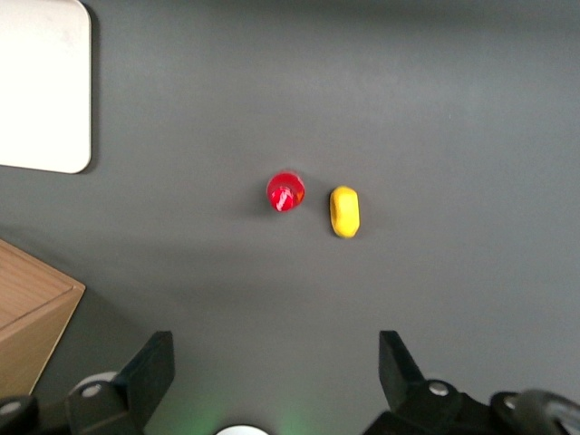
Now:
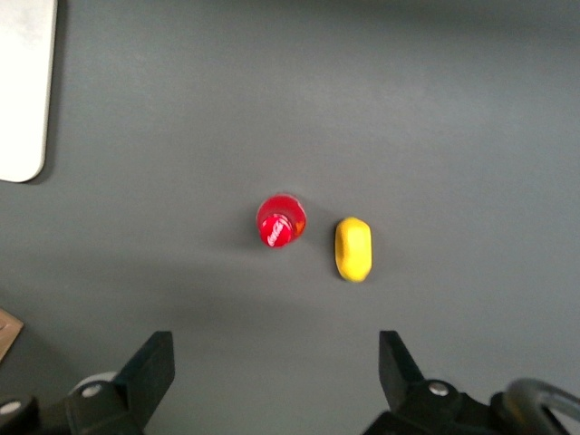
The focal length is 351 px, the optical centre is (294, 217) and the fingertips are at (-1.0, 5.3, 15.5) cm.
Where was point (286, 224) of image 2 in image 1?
[289, 194]
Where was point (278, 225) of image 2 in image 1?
[283, 195]
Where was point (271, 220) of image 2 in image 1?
[278, 192]
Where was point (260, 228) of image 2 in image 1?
[270, 198]
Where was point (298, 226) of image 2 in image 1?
[299, 195]
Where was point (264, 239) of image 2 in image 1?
[273, 205]
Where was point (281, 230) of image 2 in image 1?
[286, 199]
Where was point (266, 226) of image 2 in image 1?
[275, 196]
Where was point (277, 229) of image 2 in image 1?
[283, 198]
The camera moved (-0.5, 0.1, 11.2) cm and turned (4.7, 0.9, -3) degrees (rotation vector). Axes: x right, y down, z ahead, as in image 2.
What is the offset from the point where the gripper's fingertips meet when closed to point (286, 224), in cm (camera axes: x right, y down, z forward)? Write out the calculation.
Same point in image 1: (289, 194)
Lens distortion: small
With the camera's turn undone = (289, 194) rotated by (-4.7, -0.9, 3) degrees = (284, 222)
Shift in x = 284 − 286 = -2 px, too small to triangulate
Depth by eye ≈ 29.3 cm
Right of the camera = (x − centre x) × depth / focal length = (286 − 294) × 29.3 / 351 = -0.7 cm
Down from the camera = (y − centre y) × depth / focal length = (224 − 217) × 29.3 / 351 = 0.6 cm
Offset = (right, down, depth) − fingertips = (-0.7, 0.6, 29.3) − (-1.0, 5.3, 15.5) = (0.3, -4.7, 13.8) cm
Is that point where the fingertips would close? no
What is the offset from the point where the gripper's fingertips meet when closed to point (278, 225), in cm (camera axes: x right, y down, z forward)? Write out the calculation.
Same point in image 1: (283, 195)
Lens distortion: small
With the camera's turn undone = (283, 195) rotated by (-4.7, -0.9, 3) degrees = (278, 223)
Shift in y = 223 − 225 = -2 px, too small to triangulate
Depth by eye ≈ 29.0 cm
Right of the camera = (x − centre x) × depth / focal length = (278 − 294) × 29.0 / 351 = -1.3 cm
Down from the camera = (y − centre y) × depth / focal length = (225 − 217) × 29.0 / 351 = 0.7 cm
Offset = (right, down, depth) − fingertips = (-1.3, 0.7, 29.0) − (-1.0, 5.3, 15.5) = (-0.3, -4.6, 13.5) cm
Is that point where the fingertips would close? no
